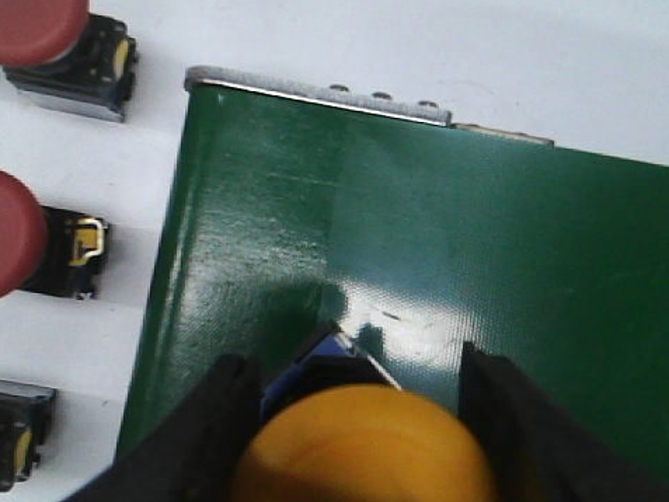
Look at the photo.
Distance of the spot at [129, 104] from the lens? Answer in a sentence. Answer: The depth of the spot at [129, 104] is 27.0 cm.
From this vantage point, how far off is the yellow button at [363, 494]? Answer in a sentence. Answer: In this image, the depth of the yellow button at [363, 494] is roughly 9.4 cm.
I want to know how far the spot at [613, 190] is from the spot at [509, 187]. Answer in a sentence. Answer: A string stretched from the spot at [613, 190] to the spot at [509, 187] would measure 3.2 cm.
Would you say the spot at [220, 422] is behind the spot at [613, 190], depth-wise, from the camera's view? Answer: No.
